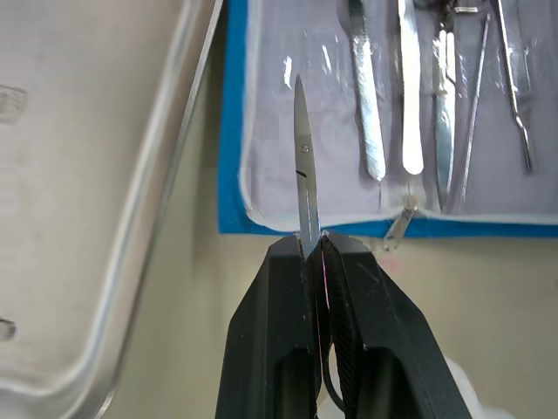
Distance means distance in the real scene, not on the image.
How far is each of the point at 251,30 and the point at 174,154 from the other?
3.04 inches

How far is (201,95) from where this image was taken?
7.60 inches

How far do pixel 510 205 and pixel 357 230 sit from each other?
0.08m

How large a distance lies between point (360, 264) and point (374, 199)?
10.1cm

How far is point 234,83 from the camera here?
0.557 ft

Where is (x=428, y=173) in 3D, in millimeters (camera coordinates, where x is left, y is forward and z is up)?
(-75, 173, 18)

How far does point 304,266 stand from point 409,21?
162 mm

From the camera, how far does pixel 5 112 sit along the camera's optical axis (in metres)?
0.20

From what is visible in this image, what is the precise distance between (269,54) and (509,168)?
0.448ft

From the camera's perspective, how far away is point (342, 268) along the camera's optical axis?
0.247 feet

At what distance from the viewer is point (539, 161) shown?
6.65 inches

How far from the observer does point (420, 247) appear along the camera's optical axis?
173 mm

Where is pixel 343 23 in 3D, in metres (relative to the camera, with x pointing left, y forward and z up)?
(-0.035, 0.183, 0.100)

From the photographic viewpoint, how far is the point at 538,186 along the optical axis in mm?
167

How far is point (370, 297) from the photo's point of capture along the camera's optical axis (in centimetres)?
6.7

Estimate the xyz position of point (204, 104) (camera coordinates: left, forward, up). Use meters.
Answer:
(0.042, 0.192, 0.059)

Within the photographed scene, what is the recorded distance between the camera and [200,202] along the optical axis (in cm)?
18.5

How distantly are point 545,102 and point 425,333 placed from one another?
173 mm
